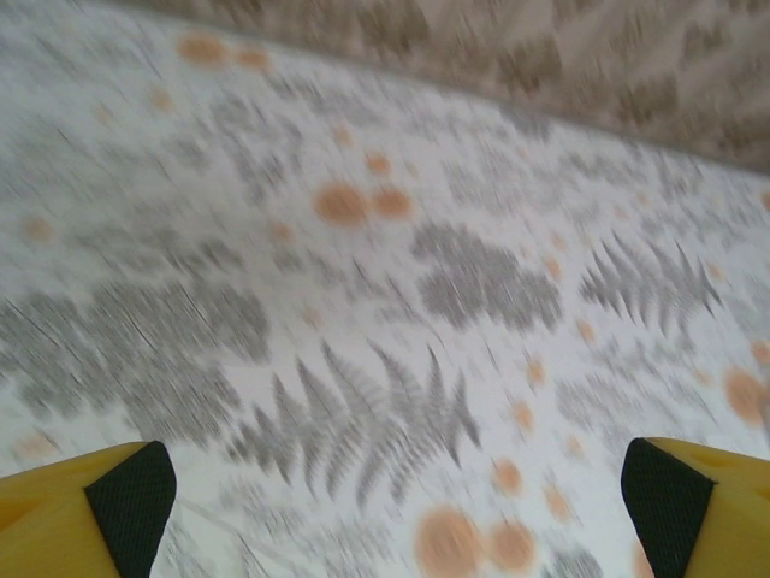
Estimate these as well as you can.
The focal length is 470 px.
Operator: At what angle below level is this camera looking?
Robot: 59°.
